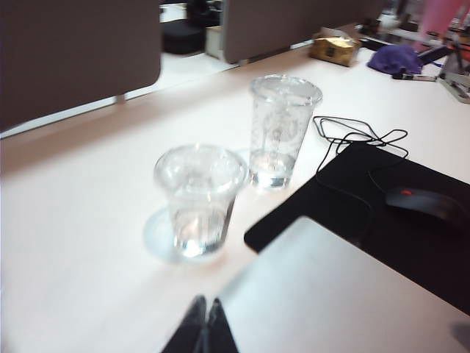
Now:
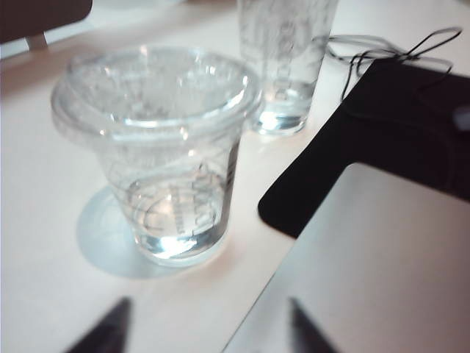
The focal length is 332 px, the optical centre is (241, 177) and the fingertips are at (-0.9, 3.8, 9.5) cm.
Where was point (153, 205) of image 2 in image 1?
[187, 224]
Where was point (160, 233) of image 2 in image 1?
[188, 239]
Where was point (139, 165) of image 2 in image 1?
[185, 204]
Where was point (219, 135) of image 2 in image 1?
[224, 197]
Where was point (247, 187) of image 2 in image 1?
[241, 221]
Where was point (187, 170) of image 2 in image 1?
[207, 209]
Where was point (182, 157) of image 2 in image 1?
[206, 206]
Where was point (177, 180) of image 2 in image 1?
[201, 213]
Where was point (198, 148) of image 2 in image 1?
[214, 202]
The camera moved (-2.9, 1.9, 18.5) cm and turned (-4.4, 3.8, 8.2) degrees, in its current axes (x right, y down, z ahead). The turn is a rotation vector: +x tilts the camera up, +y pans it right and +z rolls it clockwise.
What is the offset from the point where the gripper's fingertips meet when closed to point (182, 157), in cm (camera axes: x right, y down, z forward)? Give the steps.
In image 1: (206, 206)
Lens distortion: small
Without the rotation = (206, 206) rotated by (4.4, -3.8, -8.2) degrees = (187, 187)
Parallax in y = 187 - 157 = 30 px
Pixels from centre = 187 - 177 = 10 px
Depth = (focal length × move down - pixels from centre × move ahead) / parallax = (332 × 1.9 - 10 × 18.5) / 30 = (630.8 - 185) / 30 = 445.8 / 30 = 14.9 cm
Right of the camera = (x - centre x) × depth / focal length = (182 - 241) × 14.9 / 332 = -2.6 cm
Down from the camera = (y - centre y) × depth / focal length = (157 - 177) × 14.9 / 332 = -0.9 cm
Offset = (right, down, depth) - fingertips = (-2.6, -0.9, 14.9) - (-0.9, 3.8, 9.5) = (-1.7, -4.7, 5.4) cm
Between the fingers? no
